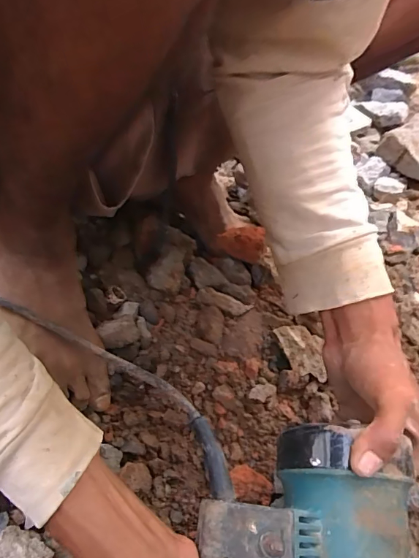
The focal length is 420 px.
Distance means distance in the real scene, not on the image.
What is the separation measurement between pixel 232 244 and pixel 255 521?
0.36 metres

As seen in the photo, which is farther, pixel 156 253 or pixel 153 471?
pixel 156 253

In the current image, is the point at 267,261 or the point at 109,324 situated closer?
the point at 109,324

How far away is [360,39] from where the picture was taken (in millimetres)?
341

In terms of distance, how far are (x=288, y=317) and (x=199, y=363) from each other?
0.445 ft

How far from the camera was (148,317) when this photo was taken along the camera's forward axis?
0.48 metres

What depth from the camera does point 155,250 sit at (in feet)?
1.78

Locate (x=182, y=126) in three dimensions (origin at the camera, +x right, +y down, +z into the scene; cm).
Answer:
(-3.2, -14.4, 46.9)

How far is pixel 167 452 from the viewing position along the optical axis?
1.360 feet

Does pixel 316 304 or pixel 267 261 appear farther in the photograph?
pixel 267 261

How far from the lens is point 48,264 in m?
0.39

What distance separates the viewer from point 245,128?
38.1 cm

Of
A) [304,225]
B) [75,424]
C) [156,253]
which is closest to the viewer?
[75,424]

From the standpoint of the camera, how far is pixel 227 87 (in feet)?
1.27

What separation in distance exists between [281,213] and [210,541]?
258 millimetres

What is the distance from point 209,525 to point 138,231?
39.1cm

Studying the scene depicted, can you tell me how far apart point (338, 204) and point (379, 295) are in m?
0.07

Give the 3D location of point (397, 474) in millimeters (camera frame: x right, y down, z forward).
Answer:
(124, 131, 282)

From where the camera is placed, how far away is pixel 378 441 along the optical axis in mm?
275

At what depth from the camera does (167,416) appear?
440 mm

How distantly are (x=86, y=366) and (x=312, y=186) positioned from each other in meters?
0.25

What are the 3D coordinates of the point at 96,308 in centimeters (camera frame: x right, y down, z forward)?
(-12.8, 3.4, 46.9)

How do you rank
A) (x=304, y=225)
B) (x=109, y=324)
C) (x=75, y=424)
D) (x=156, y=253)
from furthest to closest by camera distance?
(x=156, y=253), (x=109, y=324), (x=304, y=225), (x=75, y=424)
